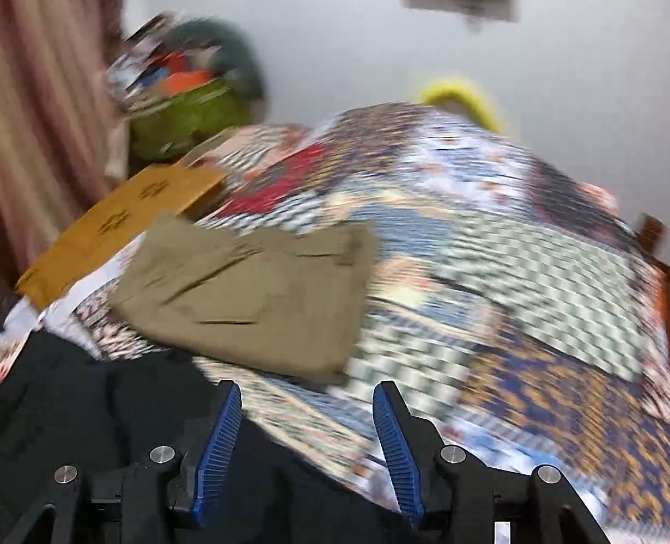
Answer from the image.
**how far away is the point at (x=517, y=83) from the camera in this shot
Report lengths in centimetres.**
100.8 cm.

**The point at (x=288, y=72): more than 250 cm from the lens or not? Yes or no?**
No.

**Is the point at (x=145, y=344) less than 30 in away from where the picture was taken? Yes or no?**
Yes.

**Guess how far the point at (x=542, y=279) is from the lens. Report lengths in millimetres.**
356 mm.

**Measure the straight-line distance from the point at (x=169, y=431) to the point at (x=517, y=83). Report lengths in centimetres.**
143.1 cm.

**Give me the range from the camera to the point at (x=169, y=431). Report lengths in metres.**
0.194 m.

